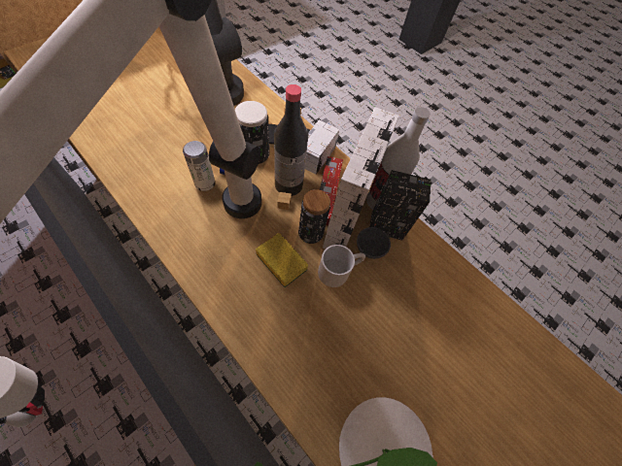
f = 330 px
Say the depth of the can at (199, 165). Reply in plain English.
It's roughly 78 centimetres from the lens.
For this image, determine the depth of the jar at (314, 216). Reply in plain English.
Close to 71 centimetres.
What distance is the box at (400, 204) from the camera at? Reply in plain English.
I'd estimate 72 centimetres.
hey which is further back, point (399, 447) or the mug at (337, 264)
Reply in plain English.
I'd go with the mug at (337, 264).
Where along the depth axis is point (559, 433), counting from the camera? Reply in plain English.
About 67 centimetres from the camera.
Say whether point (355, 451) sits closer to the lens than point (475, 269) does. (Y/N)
Y
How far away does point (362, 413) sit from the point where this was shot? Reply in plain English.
The depth is 54 centimetres.
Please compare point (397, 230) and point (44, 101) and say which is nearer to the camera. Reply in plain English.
Point (44, 101) is the nearer one.
